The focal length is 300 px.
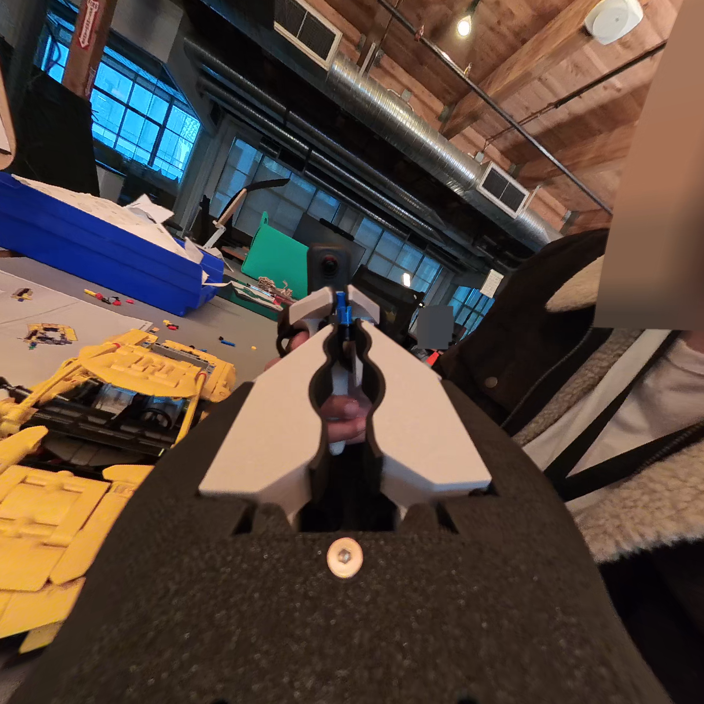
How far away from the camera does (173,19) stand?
13.066 ft

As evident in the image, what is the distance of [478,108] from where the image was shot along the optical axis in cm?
305.2

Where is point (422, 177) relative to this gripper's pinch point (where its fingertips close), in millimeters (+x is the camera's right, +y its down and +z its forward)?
(1193, -2923, 4813)

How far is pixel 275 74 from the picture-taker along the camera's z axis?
4293 mm

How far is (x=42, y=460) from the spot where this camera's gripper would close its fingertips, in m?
0.182

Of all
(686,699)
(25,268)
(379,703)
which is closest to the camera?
(379,703)

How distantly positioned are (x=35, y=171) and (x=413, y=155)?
11.860 feet

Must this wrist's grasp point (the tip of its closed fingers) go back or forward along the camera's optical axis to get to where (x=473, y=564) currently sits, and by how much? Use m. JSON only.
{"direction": "back", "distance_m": 0.104}

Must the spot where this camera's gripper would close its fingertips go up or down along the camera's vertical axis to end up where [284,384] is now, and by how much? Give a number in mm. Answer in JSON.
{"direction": "down", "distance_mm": 25}

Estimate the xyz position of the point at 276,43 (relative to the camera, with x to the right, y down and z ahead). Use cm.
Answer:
(-72.4, -295.0, 282.4)

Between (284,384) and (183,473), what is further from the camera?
(284,384)

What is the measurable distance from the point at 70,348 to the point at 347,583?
37.6cm

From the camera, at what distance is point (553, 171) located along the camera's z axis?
3532mm

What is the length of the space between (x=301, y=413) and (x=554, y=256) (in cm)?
37.0

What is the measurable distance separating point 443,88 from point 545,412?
15.246 feet

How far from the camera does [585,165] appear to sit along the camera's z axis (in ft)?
10.179

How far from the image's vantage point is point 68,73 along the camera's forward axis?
2978mm

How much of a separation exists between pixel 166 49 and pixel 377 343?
626.6cm

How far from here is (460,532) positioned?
5.7cm

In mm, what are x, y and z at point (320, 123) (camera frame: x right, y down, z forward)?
(-512, -3692, 4769)

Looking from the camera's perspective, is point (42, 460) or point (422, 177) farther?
point (422, 177)

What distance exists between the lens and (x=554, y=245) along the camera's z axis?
34.9 centimetres

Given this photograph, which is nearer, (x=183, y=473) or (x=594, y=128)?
(x=183, y=473)

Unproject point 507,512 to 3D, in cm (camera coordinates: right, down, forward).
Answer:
(3.2, 3.3, 6.0)

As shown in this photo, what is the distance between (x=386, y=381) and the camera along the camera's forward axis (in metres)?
0.096

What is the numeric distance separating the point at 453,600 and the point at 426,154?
4227 mm

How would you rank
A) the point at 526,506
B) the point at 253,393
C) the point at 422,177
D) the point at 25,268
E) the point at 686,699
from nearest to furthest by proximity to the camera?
the point at 526,506 < the point at 253,393 < the point at 686,699 < the point at 25,268 < the point at 422,177
